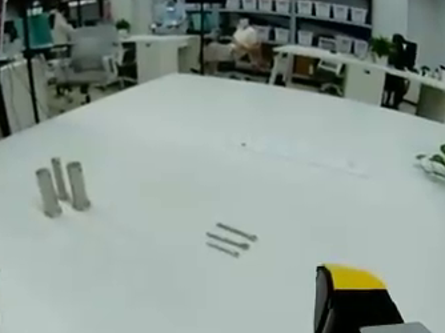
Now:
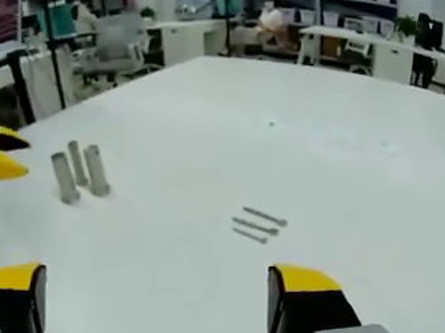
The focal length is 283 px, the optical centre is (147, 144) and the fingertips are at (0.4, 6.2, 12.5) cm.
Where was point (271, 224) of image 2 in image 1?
[242, 239]
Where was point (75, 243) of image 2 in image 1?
[56, 255]
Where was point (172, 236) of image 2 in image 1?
[151, 250]
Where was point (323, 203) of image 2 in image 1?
[291, 219]
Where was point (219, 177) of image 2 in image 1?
[194, 195]
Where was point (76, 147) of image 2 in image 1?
[59, 163]
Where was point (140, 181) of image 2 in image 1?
[120, 198]
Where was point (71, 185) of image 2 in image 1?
[54, 200]
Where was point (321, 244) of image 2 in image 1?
[290, 257]
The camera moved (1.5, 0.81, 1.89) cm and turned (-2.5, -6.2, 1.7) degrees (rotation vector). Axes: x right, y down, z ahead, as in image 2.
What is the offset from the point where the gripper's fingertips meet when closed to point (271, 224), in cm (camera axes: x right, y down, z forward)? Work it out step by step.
Match in image 1: (242, 239)
Lens distortion: too large to triangulate
Depth: about 27.0 cm
Right of the camera: about 13.0 cm
Down from the camera: about 8.4 cm
From the fingertips = (right, down, depth) - fingertips = (13.0, 8.4, 27.0) - (0.4, 6.2, 12.5) = (12.6, 2.2, 14.5) cm
Is that point where the fingertips would close? no
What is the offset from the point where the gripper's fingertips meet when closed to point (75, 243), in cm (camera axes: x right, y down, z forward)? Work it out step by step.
Match in image 1: (56, 255)
Lens distortion: too large to triangulate
Depth: about 28.2 cm
Right of the camera: about -7.7 cm
Down from the camera: about 10.5 cm
From the fingertips = (right, down, depth) - fingertips = (-7.7, 10.5, 28.2) - (0.4, 6.2, 12.5) = (-8.1, 4.3, 15.7) cm
Is that point where the fingertips would close? no
